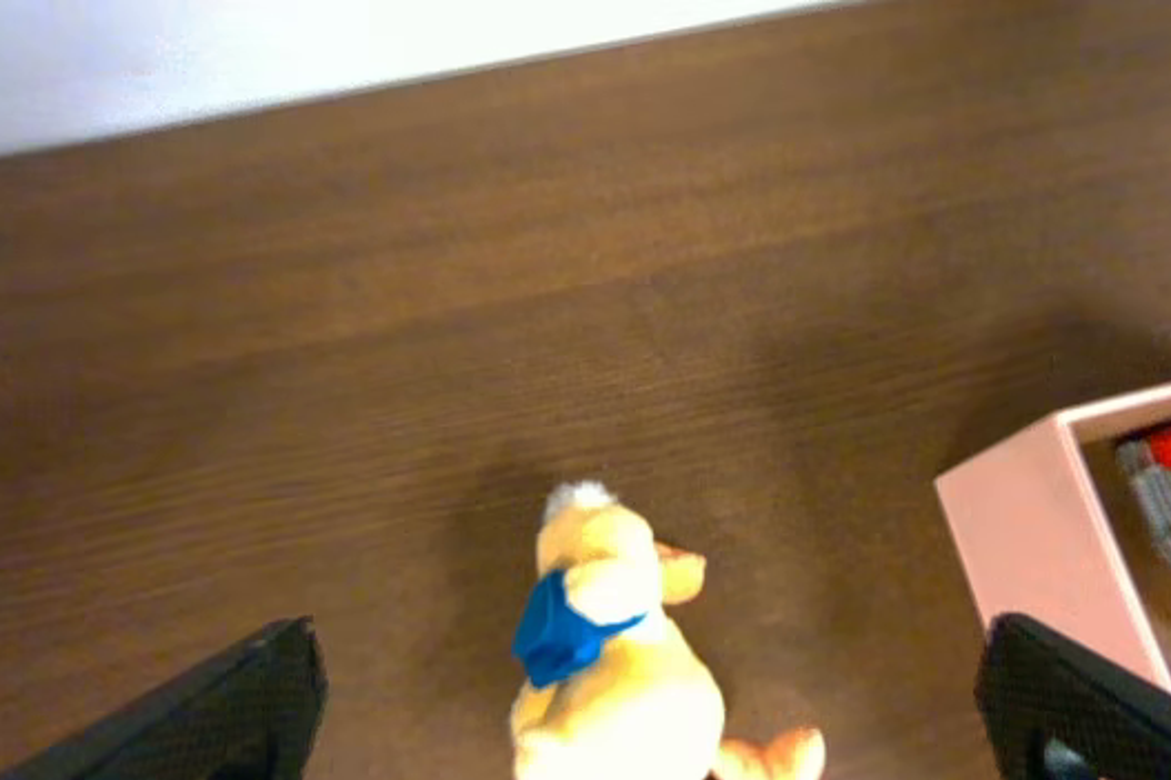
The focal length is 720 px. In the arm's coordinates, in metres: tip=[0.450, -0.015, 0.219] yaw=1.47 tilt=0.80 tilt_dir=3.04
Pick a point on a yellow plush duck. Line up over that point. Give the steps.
Yellow plush duck: pixel (616, 714)
Going straight down, the gripper lands at: (655, 660)
Error right in the image ≈ -0.013 m
Error up in the image ≈ -0.017 m
Image right, in the arm's axes = (cos(yaw), sin(yaw)) = (cos(1.47), sin(1.47)) = (0.101, 0.995)
Image up, in the arm's axes = (-sin(yaw), cos(yaw)) = (-0.995, 0.101)
Move = error right × image right + error up × image up = -0.013 × (0.101, 0.995) + (-0.017) × (-0.995, 0.101) = (0.016, -0.015) m
Goal = tip + move = (0.450, -0.015) + (0.016, -0.015) = (0.466, -0.030) m
Length of the move = √(0.016² + (-0.015)²) = 0.022 m
Lined up to begin with (within 0.02 m)? 0.022 ≥ 0.02, so no
